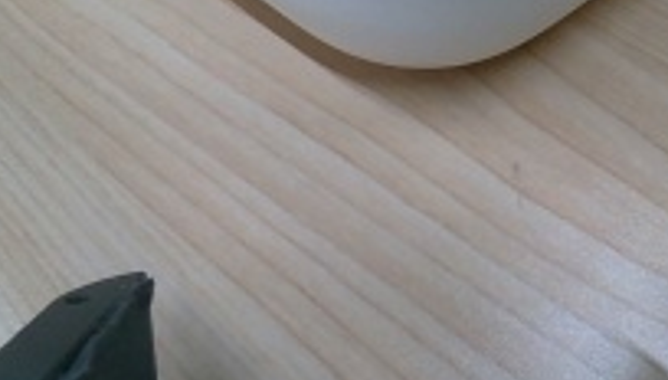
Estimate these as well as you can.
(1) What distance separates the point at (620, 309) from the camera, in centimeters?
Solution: 11.0 centimeters.
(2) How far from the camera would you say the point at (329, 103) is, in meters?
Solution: 0.137 meters.
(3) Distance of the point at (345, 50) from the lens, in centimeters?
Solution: 13.3 centimeters.
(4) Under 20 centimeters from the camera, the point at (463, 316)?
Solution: Yes.
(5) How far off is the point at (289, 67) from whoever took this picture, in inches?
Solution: 5.6 inches.
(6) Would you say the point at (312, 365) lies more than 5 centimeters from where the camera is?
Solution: Yes.
